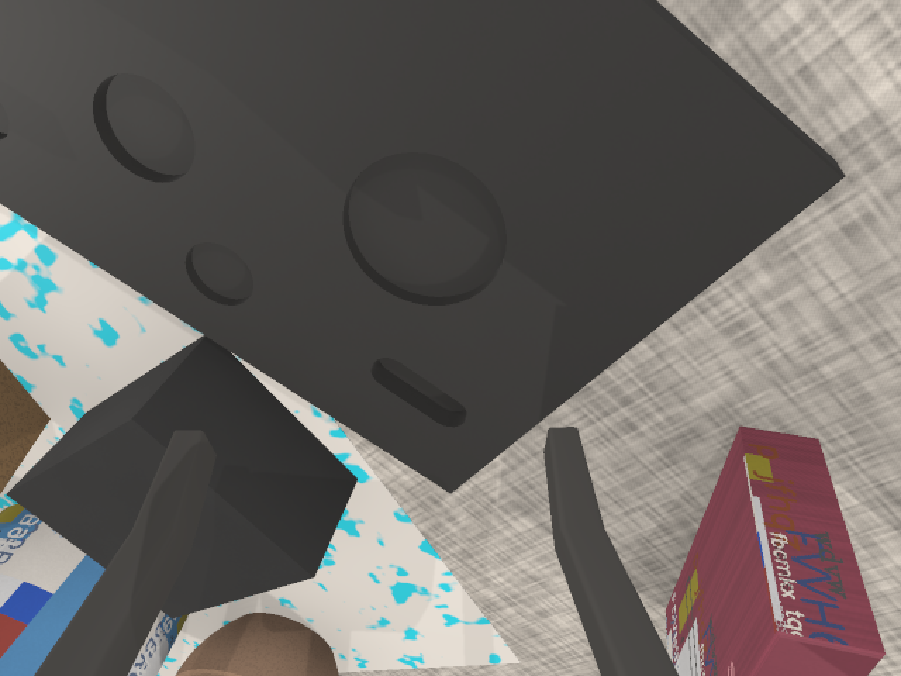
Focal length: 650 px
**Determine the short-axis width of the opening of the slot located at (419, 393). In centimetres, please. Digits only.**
1.1

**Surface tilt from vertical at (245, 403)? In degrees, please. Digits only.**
0

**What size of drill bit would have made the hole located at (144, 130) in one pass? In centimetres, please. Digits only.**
2.5

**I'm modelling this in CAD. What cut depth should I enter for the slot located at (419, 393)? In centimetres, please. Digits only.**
0.6

